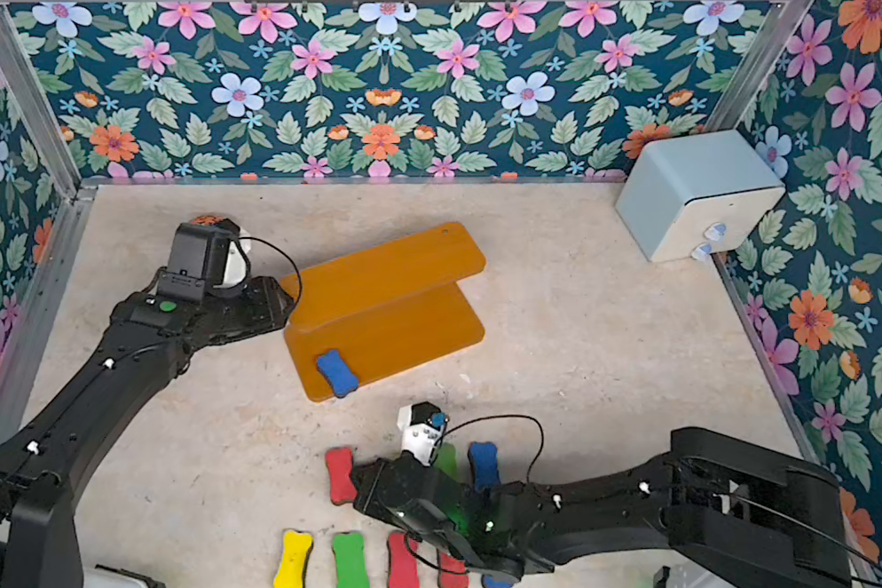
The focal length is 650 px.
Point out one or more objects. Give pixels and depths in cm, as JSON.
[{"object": "yellow eraser upper shelf", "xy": [295, 547], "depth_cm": 81.2}]
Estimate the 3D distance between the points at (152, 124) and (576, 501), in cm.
92.7
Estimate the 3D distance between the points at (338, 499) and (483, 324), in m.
0.363
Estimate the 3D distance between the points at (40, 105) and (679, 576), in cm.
112.7
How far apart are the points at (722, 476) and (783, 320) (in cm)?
63.2
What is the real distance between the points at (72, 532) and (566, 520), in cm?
40.0
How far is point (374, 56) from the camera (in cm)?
107.0
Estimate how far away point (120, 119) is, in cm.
116.3
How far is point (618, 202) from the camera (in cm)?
117.6
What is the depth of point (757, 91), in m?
1.076
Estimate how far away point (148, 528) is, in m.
0.847
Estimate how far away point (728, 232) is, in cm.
105.9
